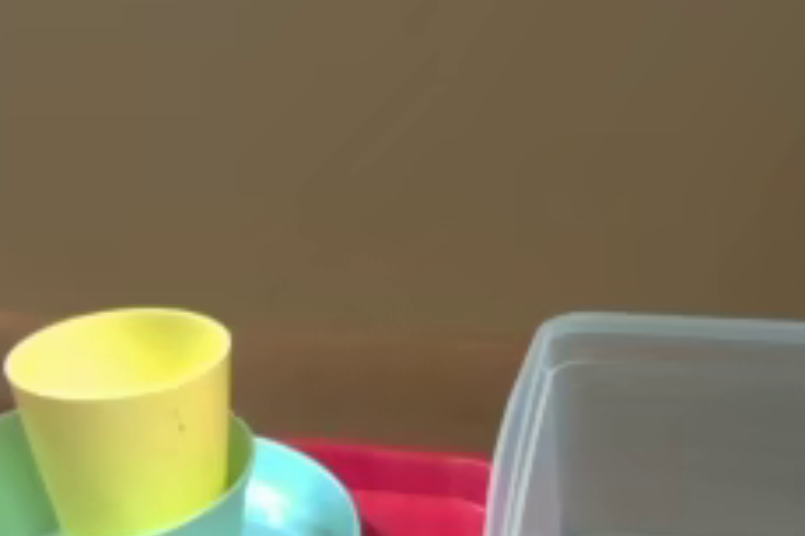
| lens-to-cup at (120, 376) distance | 396 millimeters |
| estimated width of the cup at (120, 376) | 67 millimeters |
